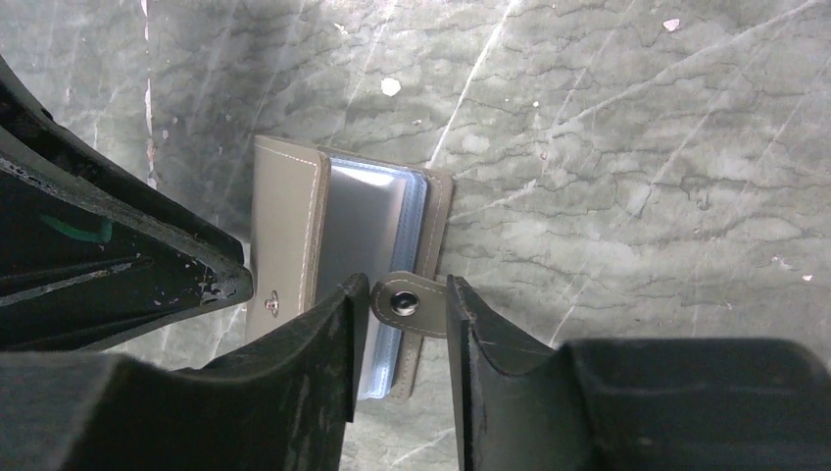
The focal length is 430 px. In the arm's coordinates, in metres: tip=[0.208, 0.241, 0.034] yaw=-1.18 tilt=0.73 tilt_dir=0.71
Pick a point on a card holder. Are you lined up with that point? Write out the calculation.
Card holder: at (292, 164)
Going straight down, the gripper lands at: (406, 286)
Error right in the image ≈ -0.038 m
Error up in the image ≈ 0.042 m
Image right, in the arm's axes = (cos(yaw), sin(yaw)) = (cos(-1.18), sin(-1.18)) = (0.381, -0.925)
Image up, in the arm's axes = (-sin(yaw), cos(yaw)) = (0.925, 0.381)
Move = error right × image right + error up × image up = -0.038 × (0.381, -0.925) + 0.042 × (0.925, 0.381) = (0.024, 0.051) m
New position = tip + move = (0.208, 0.241) + (0.024, 0.051) = (0.232, 0.292) m
Distance to move = √(0.024² + 0.051²) = 0.056 m
Lined up (within 0.02 m)? 0.056 ≥ 0.02, so no
